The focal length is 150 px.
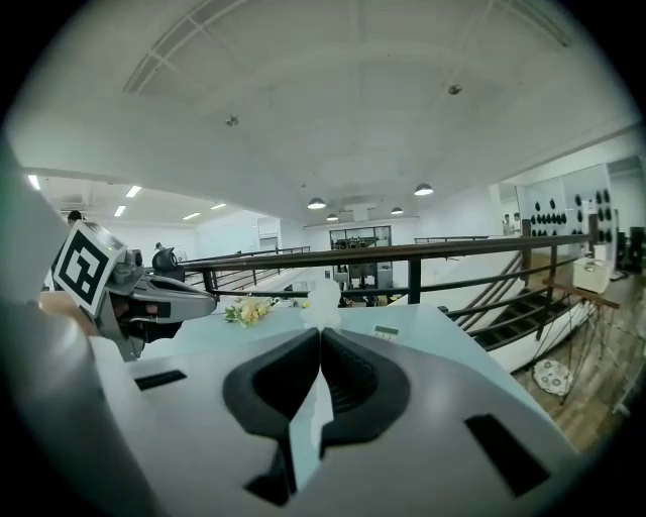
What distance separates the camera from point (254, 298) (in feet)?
2.164

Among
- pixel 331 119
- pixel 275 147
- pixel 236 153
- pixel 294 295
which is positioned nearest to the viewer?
pixel 294 295

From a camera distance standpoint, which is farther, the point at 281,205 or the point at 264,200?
the point at 281,205

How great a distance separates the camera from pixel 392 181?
15.182 feet

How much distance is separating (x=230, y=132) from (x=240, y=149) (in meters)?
0.444

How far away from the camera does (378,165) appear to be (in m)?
3.870

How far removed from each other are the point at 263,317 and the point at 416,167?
5.179 metres

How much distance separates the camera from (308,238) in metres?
7.079

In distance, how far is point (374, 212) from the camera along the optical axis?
243.34 inches

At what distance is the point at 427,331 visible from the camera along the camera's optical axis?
1.337 ft

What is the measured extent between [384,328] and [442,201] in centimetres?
582.3

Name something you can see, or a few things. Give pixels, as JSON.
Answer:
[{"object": "wipe", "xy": [323, 302]}]

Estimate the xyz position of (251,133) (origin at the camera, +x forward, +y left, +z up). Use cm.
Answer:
(242.9, 146.1, 248.3)

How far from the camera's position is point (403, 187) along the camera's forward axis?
4.884 meters

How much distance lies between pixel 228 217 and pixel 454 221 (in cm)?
790.1

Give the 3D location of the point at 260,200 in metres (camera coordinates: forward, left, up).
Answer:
(3.858, 1.720, 1.521)

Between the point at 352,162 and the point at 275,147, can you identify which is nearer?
the point at 275,147

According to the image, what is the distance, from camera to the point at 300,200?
5837 millimetres
